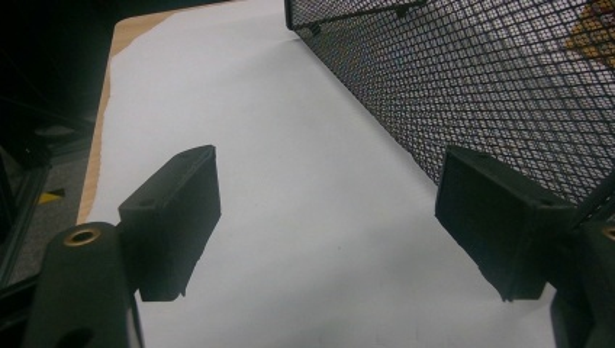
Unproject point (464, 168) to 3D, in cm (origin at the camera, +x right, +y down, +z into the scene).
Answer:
(4.7, -0.2, 9.3)

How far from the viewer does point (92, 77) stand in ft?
4.002

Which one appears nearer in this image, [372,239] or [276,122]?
[372,239]

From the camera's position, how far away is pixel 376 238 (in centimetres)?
15.9

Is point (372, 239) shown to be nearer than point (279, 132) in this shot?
Yes

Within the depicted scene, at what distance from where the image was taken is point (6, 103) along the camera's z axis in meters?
1.019

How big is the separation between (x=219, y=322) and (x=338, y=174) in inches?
4.06

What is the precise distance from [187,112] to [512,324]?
241 millimetres

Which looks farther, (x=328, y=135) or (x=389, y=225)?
(x=328, y=135)

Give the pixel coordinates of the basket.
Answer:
(492,80)

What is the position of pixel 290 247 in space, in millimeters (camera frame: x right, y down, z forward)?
(-8, 37, 158)

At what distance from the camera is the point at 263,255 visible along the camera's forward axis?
6.12 inches

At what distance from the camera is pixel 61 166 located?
3.894ft

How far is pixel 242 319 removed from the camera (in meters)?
0.134

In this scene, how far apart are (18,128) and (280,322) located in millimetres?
1379

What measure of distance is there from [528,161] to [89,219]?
26.1 cm

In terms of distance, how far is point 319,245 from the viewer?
0.158 meters

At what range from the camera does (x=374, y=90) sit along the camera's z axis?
25.4 cm
